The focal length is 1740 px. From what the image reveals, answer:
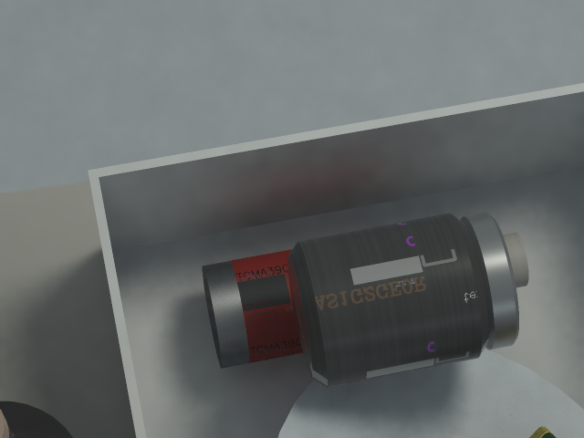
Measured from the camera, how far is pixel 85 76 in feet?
6.668

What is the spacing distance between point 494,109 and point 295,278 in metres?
0.142

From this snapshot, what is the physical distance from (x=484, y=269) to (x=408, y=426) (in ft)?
0.359

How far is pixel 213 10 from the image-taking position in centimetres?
206.8

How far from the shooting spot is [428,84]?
2048 mm

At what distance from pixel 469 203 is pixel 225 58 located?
1079mm

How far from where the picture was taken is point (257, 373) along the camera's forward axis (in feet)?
3.149

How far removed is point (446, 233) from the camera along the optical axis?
842 millimetres

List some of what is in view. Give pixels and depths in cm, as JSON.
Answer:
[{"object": "jar", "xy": [402, 297], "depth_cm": 82.8}]

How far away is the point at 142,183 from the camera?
891 millimetres

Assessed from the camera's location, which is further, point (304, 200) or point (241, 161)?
point (304, 200)

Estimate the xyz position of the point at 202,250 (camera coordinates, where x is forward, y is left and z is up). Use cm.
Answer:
(98.2, 5.1, -1.8)

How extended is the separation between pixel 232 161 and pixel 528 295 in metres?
0.203

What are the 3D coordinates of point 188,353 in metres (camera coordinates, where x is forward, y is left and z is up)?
(0.962, 0.057, -0.074)

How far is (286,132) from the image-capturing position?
202.0cm

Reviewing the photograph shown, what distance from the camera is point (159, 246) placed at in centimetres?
98.2

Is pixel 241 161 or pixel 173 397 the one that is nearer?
pixel 241 161
